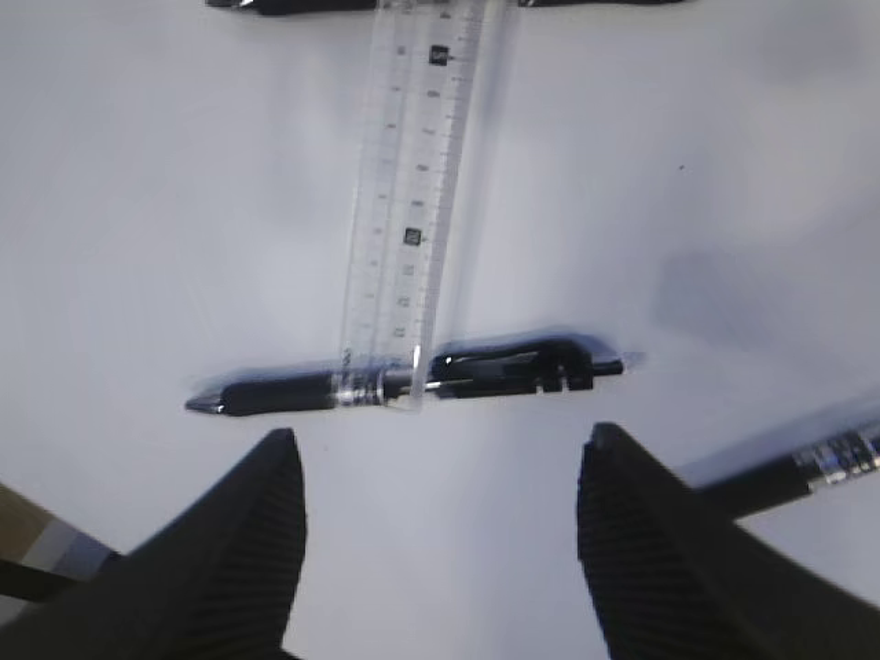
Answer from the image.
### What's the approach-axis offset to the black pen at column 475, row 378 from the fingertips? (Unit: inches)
3.1 in.

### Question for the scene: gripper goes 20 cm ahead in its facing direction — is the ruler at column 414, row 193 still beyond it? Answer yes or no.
No.

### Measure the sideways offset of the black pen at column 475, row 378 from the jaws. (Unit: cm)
1.3 cm right.

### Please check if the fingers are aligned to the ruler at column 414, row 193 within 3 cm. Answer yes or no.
Yes.

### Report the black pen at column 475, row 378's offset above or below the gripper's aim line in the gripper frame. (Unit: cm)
3.4 cm down.

